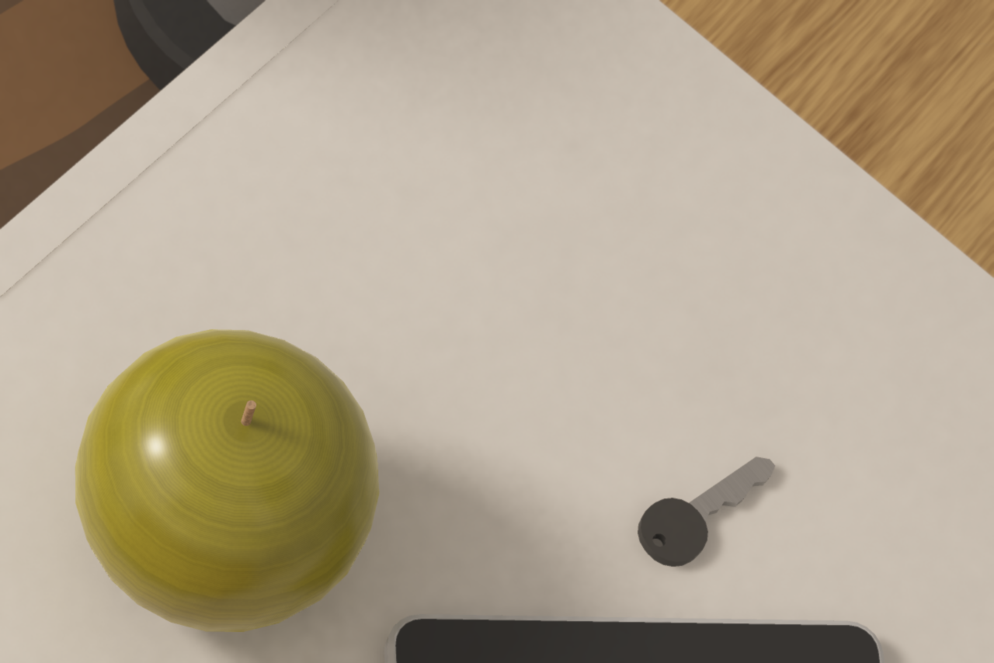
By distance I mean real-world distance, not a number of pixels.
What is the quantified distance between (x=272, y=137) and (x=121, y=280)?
2.66 inches

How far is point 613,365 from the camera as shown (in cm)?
93.0

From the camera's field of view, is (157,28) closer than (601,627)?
No

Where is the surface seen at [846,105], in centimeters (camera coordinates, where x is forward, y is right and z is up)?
(230.8, 25.6, 16.5)

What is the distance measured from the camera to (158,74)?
128.4cm

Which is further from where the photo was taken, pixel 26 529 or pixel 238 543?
pixel 26 529

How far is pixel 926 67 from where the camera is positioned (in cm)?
233.8

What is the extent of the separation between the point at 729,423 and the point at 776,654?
0.076 metres

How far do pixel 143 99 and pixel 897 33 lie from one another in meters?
1.151

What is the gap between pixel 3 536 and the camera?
86.7 cm

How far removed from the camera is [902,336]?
0.954m

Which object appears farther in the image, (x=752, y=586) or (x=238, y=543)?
(x=752, y=586)

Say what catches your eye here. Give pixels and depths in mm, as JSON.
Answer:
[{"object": "key", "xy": [691, 517], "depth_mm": 908}]

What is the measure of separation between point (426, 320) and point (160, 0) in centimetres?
39.1

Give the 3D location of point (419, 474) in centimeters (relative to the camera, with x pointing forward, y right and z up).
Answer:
(90.1, -2.2, -4.1)

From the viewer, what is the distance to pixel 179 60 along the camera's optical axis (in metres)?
1.266

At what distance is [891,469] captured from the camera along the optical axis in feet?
3.061

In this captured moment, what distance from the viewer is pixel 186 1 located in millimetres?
1276
